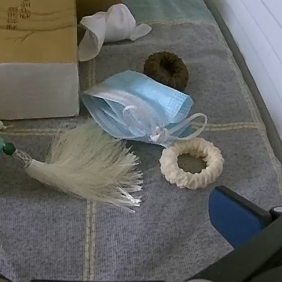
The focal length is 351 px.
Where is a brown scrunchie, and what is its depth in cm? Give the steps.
Location: (165, 68)
Edge pixels: (146, 59), (188, 77)
Size in the image = sqrt((188 - 146)^2 + (77 - 59)^2) = 46 px
Actual size: about 4.2 cm
Distance from the camera = focal length * actual size / size in the image = 351 * 4.2 / 46 = 32.0 cm
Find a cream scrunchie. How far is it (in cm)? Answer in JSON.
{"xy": [192, 162], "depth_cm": 25.6}
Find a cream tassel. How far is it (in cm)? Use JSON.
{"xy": [91, 164], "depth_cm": 25.6}
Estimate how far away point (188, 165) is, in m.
0.255
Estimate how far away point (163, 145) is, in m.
0.249
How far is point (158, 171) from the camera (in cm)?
25.1
